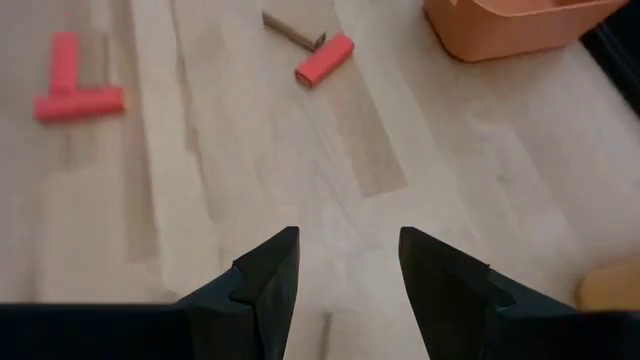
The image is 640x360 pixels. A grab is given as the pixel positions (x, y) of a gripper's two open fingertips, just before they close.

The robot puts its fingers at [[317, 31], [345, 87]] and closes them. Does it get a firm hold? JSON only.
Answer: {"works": false, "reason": "blocked"}

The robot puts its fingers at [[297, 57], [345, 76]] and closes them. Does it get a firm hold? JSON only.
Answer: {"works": true}

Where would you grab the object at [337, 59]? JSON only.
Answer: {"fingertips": [[300, 57], [349, 71]]}

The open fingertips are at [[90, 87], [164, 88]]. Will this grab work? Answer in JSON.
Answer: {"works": false, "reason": "finger_hits_object"}

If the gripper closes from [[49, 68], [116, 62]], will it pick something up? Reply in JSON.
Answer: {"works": true}

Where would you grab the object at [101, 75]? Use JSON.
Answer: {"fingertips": [[45, 77], [121, 75]]}

